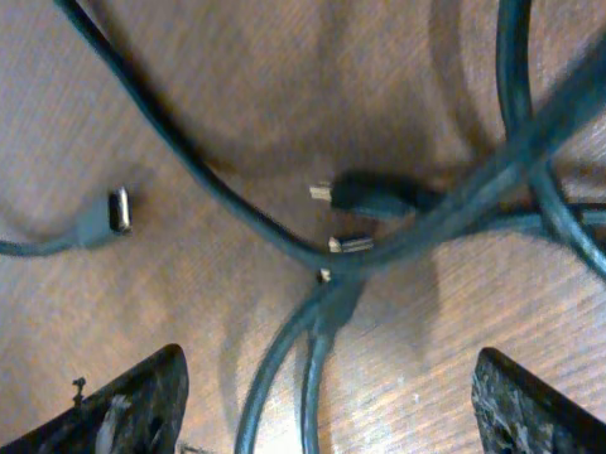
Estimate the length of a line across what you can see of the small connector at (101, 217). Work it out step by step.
Physical span ≈ 1.5 cm
Opposite edges: (94, 202), (112, 238)
Span in the image = sqrt((112 - 94)^2 + (238 - 202)^2) = 40 px
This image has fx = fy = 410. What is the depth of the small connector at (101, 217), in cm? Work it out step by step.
Distance = focal length * physical span / span in the image = 410 * 1.5 / 40 = 15.4 cm
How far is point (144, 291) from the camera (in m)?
0.16
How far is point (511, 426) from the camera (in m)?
0.08
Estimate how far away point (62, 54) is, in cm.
14.1
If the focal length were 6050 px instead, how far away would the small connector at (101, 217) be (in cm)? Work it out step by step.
Distance = focal length * physical span / span in the image = 6050 * 1.5 / 40 = 226.9 cm
